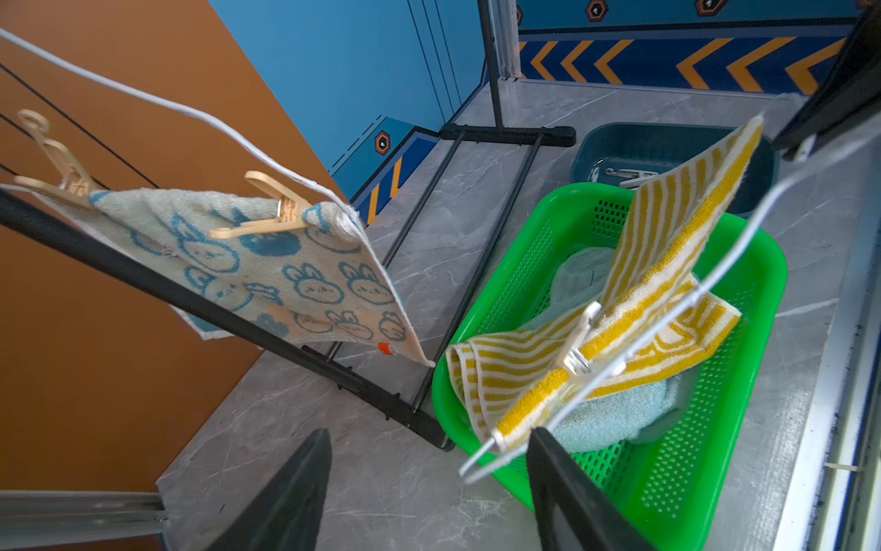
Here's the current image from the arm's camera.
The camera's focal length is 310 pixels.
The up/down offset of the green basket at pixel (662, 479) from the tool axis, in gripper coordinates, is 22.4 centimeters down.
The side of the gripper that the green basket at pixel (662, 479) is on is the right.
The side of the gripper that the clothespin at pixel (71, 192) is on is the left.
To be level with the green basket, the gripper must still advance 12.4 centimeters.
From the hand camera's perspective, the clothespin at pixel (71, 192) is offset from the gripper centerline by 3.9 centimeters up.
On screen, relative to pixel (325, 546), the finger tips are higher.
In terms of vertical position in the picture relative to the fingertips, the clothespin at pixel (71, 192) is further up.
